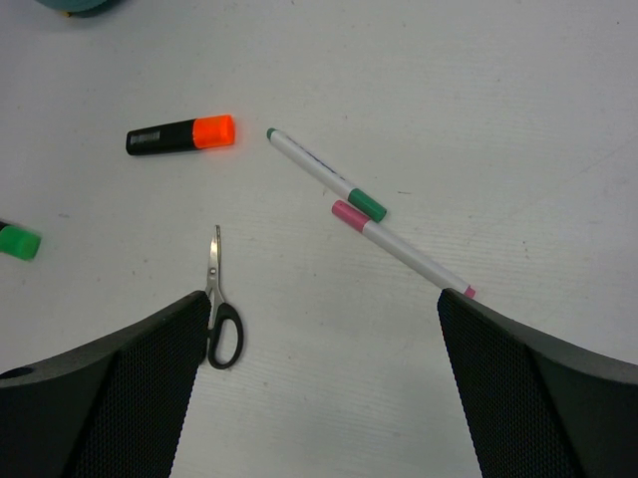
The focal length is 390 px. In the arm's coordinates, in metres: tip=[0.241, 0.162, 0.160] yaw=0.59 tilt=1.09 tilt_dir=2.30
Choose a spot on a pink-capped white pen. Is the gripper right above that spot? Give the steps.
Pink-capped white pen: pixel (399, 250)
Where the gripper would land: (376, 307)
Gap right in the image ≈ 0.018 m
Gap up in the image ≈ 0.042 m
Image right, in the arm's axes = (cos(yaw), sin(yaw)) = (cos(0.59), sin(0.59)) = (0.831, 0.556)
Image up, in the arm's axes = (-sin(yaw), cos(yaw)) = (-0.556, 0.831)
Move = gap right × image right + gap up × image up = 0.018 × (0.831, 0.556) + 0.042 × (-0.556, 0.831) = (-0.008, 0.045) m
New position = tip + move = (0.241, 0.162) + (-0.008, 0.045) = (0.233, 0.207) m
Length of the move = √((-0.008)² + 0.045²) = 0.046 m
Lined up (within 0.02 m)? 0.046 ≥ 0.02, so no
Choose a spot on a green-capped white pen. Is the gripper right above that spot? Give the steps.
Green-capped white pen: pixel (324, 174)
Where the gripper would land: (376, 307)
Gap right in the image ≈ -0.039 m
Gap up in the image ≈ 0.105 m
Image right, in the arm's axes = (cos(yaw), sin(yaw)) = (cos(0.59), sin(0.59)) = (0.831, 0.556)
Image up, in the arm's axes = (-sin(yaw), cos(yaw)) = (-0.556, 0.831)
Move = gap right × image right + gap up × image up = -0.039 × (0.831, 0.556) + 0.105 × (-0.556, 0.831) = (-0.091, 0.066) m
New position = tip + move = (0.241, 0.162) + (-0.091, 0.066) = (0.150, 0.228) m
Length of the move = √((-0.091)² + 0.066²) = 0.112 m
Lined up (within 0.02 m)? 0.112 ≥ 0.02, so no
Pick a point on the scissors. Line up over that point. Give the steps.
Scissors: pixel (222, 320)
Where the gripper would land: (376, 307)
Gap right in the image ≈ -0.123 m
Gap up in the image ≈ -0.009 m
Image right, in the arm's axes = (cos(yaw), sin(yaw)) = (cos(0.59), sin(0.59)) = (0.831, 0.556)
Image up, in the arm's axes = (-sin(yaw), cos(yaw)) = (-0.556, 0.831)
Move = gap right × image right + gap up × image up = -0.123 × (0.831, 0.556) + (-0.009) × (-0.556, 0.831) = (-0.097, -0.076) m
New position = tip + move = (0.241, 0.162) + (-0.097, -0.076) = (0.144, 0.086) m
Length of the move = √((-0.097)² + (-0.076)²) = 0.123 m
Lined up already (within 0.02 m)? 0.123 ≥ 0.02, so no
